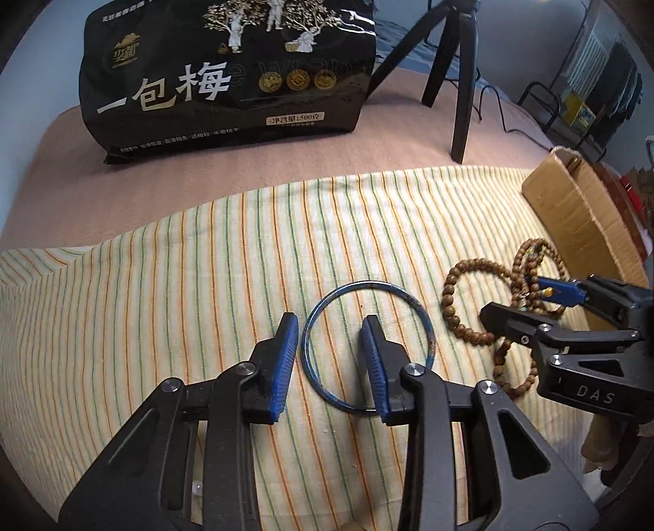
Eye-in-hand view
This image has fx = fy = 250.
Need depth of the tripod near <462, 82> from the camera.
16.7 centimetres
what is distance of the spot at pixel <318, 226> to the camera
14.8 centimetres
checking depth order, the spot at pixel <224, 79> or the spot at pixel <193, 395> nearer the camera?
the spot at pixel <193, 395>
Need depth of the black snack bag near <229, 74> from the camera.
13.2 centimetres
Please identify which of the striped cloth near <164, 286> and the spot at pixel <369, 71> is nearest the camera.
the striped cloth near <164, 286>
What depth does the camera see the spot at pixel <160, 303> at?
11.2 centimetres
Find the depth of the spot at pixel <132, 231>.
12.6 centimetres
